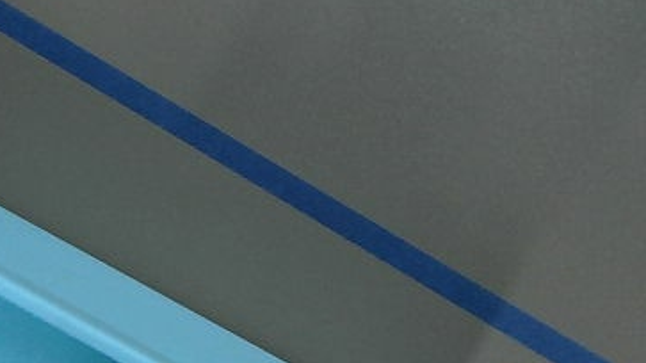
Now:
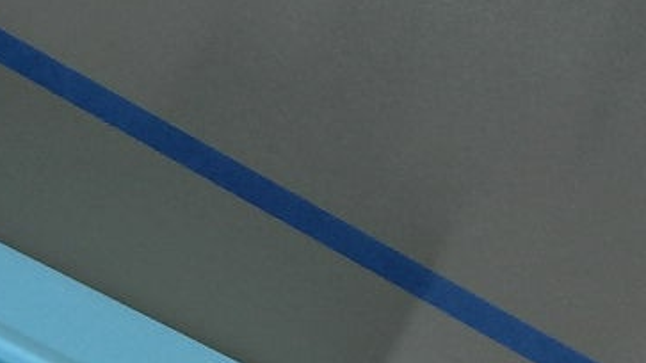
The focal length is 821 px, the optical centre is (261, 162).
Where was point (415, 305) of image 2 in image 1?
[485, 331]
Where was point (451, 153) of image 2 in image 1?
[521, 186]
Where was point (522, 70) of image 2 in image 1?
[591, 109]
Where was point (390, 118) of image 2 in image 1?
[464, 151]
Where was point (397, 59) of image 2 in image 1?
[472, 96]
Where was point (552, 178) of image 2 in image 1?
[618, 213]
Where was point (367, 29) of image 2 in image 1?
[444, 67]
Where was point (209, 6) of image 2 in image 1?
[295, 42]
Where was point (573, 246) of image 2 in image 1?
[638, 278]
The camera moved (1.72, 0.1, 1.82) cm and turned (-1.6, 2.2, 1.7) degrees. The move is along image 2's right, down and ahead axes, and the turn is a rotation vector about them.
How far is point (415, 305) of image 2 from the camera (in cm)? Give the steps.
Same point in image 1: (485, 331)
Lens distortion: small
With the camera's turn undone = (485, 331) rotated by (1.6, -2.2, -1.7) degrees = (455, 300)
Parallax in x = 455 − 415 = 40 px
Pixels from centre = 455 − 261 = 194 px
Depth = (focal length × move right − pixels from centre × move ahead) / parallax = (821 × 1.72 − 194 × 1.82) / 40 = (1412.12 − 353.08) / 40 = 1059.04 / 40 = 26.5 cm
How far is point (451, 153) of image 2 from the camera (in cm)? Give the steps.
Same point in image 1: (521, 186)
Lens distortion: small
With the camera's turn undone = (521, 186) rotated by (1.6, -2.2, -1.7) degrees = (487, 156)
Parallax in x = 487 − 451 = 36 px
Pixels from centre = 487 − 261 = 226 px
Depth = (focal length × move right − pixels from centre × move ahead) / parallax = (821 × 1.72 − 226 × 1.82) / 36 = (1412.12 − 411.32) / 36 = 1000.8 / 36 = 27.8 cm
